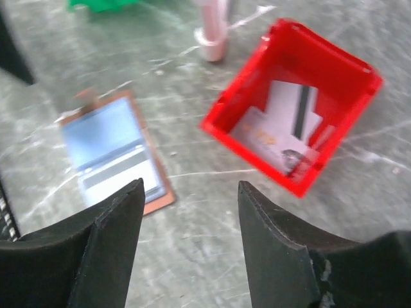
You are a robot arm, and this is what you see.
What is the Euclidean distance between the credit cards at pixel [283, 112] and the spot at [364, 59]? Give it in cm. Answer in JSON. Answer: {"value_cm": 12.7}
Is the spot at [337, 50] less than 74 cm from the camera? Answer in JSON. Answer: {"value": true}
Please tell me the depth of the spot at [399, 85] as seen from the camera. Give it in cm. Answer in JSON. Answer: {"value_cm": 34.4}
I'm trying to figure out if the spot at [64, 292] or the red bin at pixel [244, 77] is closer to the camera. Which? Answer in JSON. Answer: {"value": "spot at [64, 292]"}
